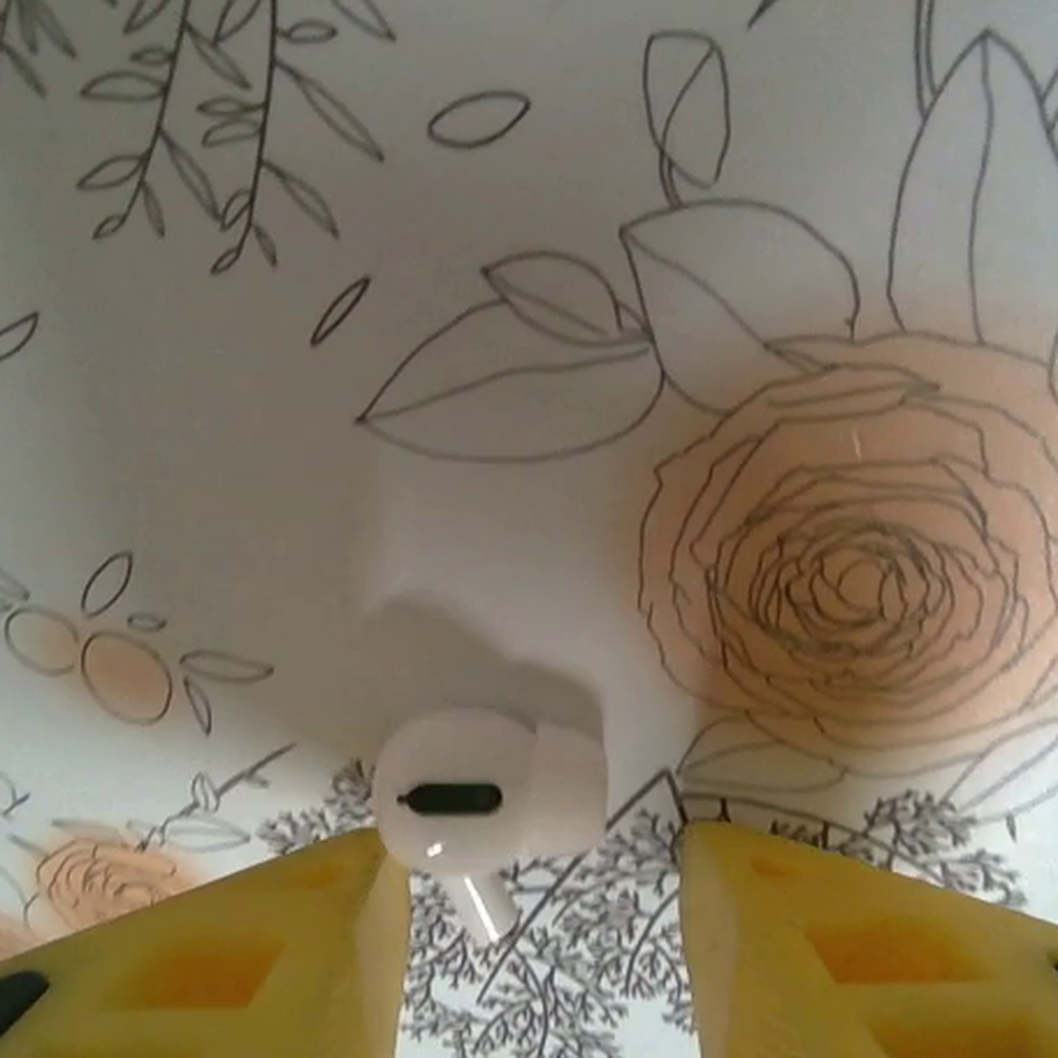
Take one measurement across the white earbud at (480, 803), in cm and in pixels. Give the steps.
Physical span ≈ 2.0 cm
Opposite edges: (416, 868), (557, 727)
Span in the image = sqrt((557 - 416)^2 + (868 - 727)^2) = 199 px
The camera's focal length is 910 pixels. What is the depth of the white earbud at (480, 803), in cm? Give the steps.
Distance = focal length * physical span / span in the image = 910 * 2.0 / 199 = 9.1 cm
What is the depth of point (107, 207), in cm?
7.3
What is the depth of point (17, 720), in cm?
10.8
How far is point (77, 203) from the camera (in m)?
0.073
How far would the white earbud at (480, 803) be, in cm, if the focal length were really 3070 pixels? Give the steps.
Distance = focal length * physical span / span in the image = 3070 * 2.0 / 199 = 30.9 cm
